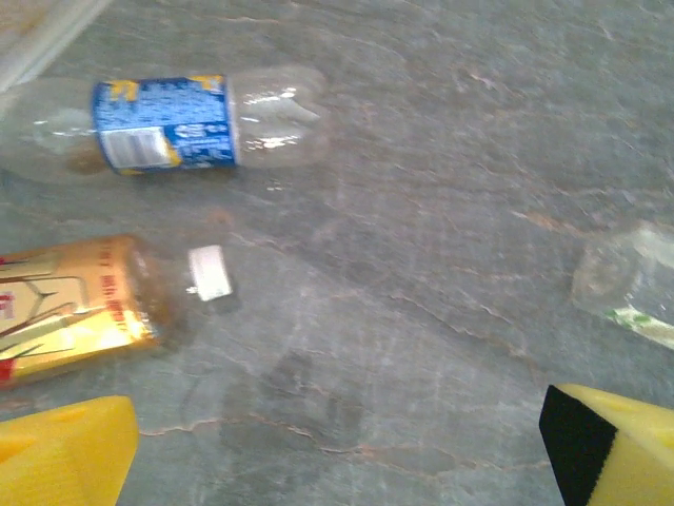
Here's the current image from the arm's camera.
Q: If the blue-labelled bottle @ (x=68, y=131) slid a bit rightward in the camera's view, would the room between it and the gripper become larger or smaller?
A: smaller
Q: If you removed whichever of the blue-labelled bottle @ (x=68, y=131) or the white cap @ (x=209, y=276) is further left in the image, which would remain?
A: the white cap
